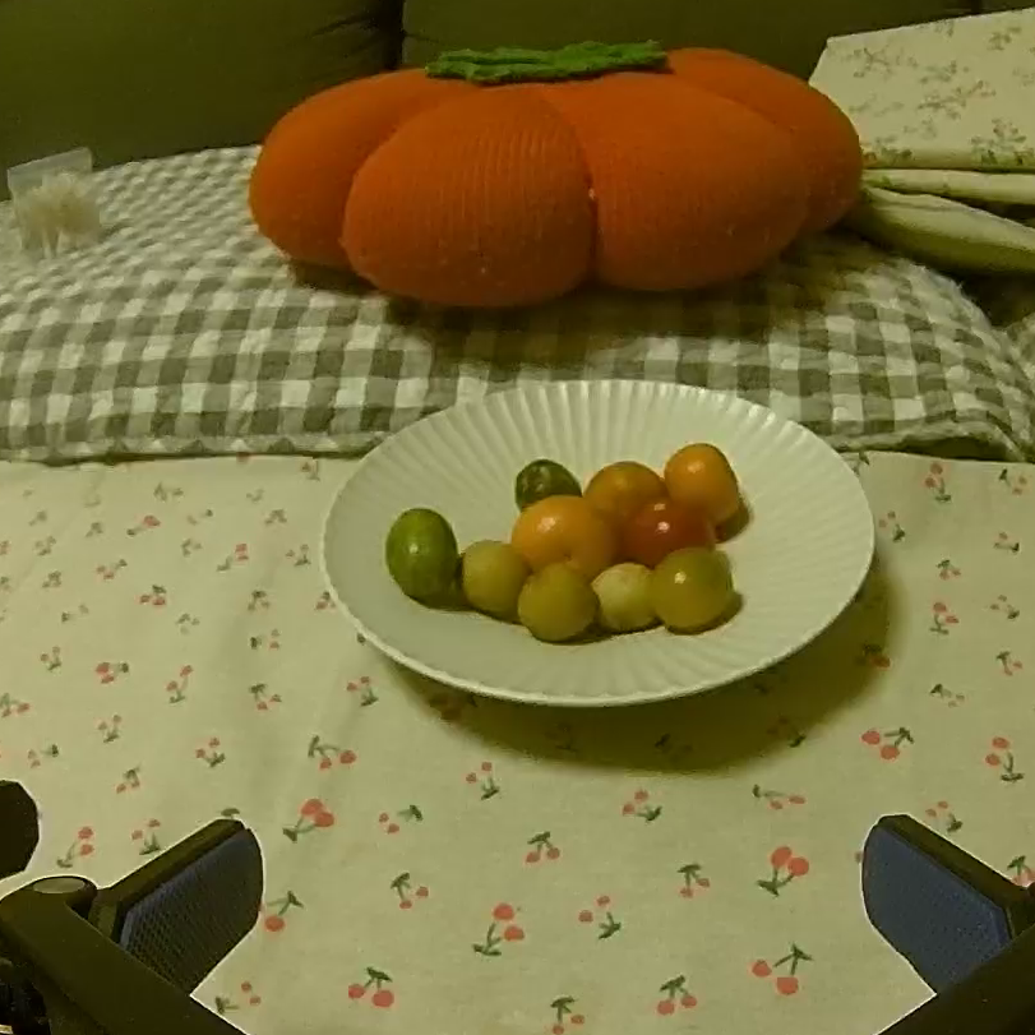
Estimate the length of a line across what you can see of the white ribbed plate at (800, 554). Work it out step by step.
True size ≈ 20.7 cm
Opposite edges: (322, 544), (872, 544)
Size in pixels = 872 - 322 = 550 px
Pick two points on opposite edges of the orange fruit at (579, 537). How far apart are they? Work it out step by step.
True size ≈ 3.9 cm
Opposite edges: (514, 524), (616, 545)
Size in pixels = sqrt((616 - 514)^2 + (545 - 524)^2) = 104 px
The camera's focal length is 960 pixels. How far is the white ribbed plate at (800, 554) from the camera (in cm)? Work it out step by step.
Distance from the camera = focal length * true size / size in pixels = 960 * 20.7 / 550 = 36.1 cm
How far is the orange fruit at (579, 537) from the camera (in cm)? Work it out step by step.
Distance from the camera = focal length * true size / size in pixels = 960 * 3.9 / 104 = 36.0 cm
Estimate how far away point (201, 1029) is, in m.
0.065
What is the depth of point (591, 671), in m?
0.318
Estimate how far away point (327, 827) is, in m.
0.301
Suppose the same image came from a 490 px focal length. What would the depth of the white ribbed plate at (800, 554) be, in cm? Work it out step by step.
Distance from the camera = focal length * true size / size in pixels = 490 * 20.7 / 550 = 18.4 cm
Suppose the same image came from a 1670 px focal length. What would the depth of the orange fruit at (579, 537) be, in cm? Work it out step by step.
Distance from the camera = focal length * true size / size in pixels = 1670 * 3.9 / 104 = 62.6 cm
